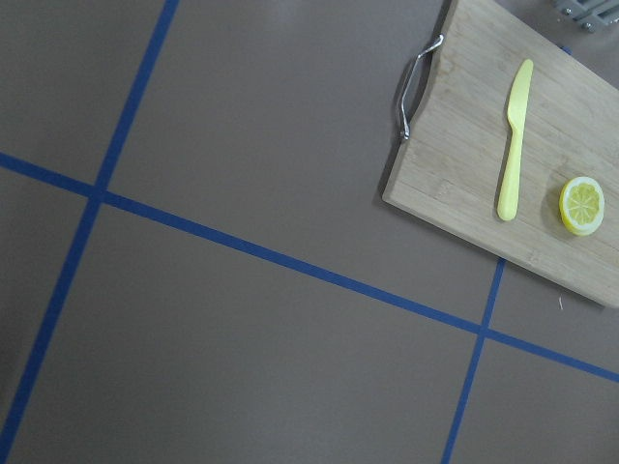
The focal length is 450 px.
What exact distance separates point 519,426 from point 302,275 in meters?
0.309

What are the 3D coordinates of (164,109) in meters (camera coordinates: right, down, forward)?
(-0.122, -0.105, 0.378)

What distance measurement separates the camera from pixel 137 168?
1.220ft

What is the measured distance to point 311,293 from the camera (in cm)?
42.1

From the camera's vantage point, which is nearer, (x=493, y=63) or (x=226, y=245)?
(x=226, y=245)

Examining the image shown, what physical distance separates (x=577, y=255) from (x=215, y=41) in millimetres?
445

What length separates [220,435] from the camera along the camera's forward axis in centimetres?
39.5

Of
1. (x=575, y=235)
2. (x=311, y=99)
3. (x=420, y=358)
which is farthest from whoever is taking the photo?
(x=575, y=235)

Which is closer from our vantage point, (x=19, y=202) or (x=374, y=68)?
(x=19, y=202)

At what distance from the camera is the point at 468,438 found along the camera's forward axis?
0.478 meters

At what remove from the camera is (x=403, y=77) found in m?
0.450

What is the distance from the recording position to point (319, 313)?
1.389 ft

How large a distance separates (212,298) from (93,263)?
0.100m

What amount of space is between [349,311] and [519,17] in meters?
0.370

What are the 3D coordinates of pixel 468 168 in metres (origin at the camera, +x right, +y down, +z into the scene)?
(0.161, -0.067, 0.458)

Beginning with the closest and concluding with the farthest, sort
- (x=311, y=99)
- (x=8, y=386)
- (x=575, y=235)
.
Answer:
(x=8, y=386), (x=311, y=99), (x=575, y=235)

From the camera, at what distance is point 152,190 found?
1.233 ft

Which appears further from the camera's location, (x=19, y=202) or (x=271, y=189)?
(x=271, y=189)

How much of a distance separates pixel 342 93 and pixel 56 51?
0.798 ft

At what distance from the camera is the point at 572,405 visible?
524 millimetres

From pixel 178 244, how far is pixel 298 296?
0.385 ft

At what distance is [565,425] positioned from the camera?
1.708ft

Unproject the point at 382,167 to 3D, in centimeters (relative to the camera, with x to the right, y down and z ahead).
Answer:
(7.2, -6.6, 44.4)
